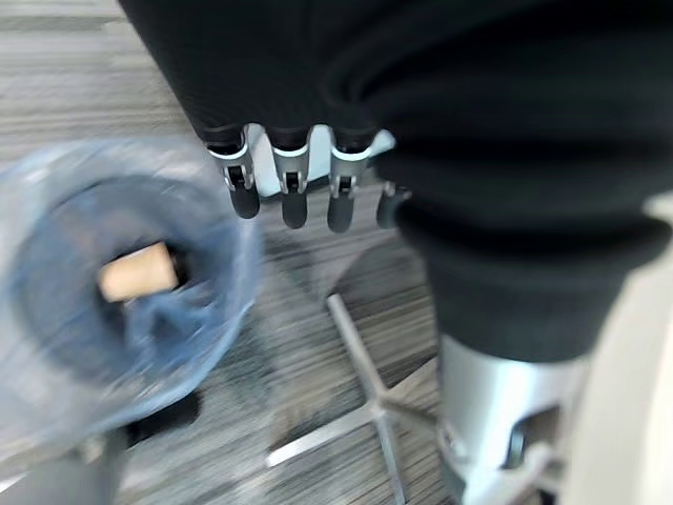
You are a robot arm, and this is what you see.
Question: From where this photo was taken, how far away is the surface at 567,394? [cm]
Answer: 7.2

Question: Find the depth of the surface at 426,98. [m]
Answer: 0.056

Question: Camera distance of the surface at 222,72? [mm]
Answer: 76

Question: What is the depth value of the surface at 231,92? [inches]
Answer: 3.3

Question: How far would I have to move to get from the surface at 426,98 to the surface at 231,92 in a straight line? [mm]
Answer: 53

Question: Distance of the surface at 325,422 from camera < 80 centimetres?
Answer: Yep

